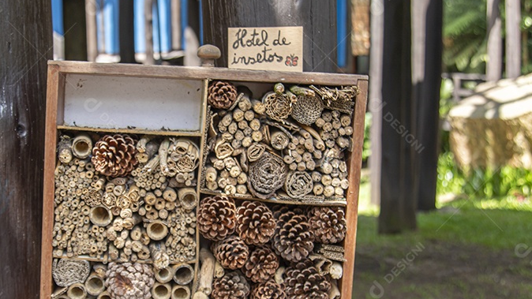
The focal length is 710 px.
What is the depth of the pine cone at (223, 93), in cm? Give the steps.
Edge pixels: (207, 95), (238, 95)
True size ≈ 7.7 cm
Size in the image = 238 - 207 = 31 px
Depth = focal length · true size / size in the image = 710 · 7.7 / 31 = 176.4 cm
